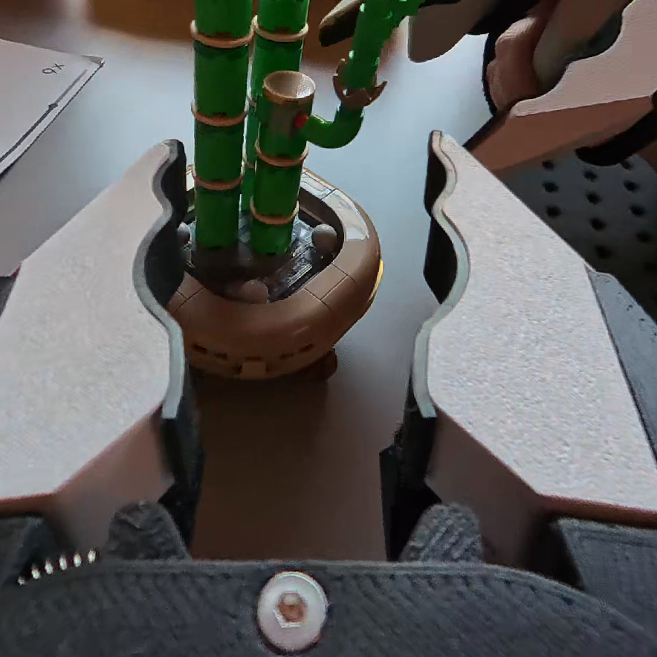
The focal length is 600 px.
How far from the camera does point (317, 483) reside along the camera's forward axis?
0.762 feet

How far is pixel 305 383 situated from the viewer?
0.835ft

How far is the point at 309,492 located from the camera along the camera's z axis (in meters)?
0.230

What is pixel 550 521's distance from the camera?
0.068m

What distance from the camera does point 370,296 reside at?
0.228 meters

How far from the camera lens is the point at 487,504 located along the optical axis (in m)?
0.073

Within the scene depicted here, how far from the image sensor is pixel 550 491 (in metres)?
0.069

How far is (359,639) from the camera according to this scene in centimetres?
5.6
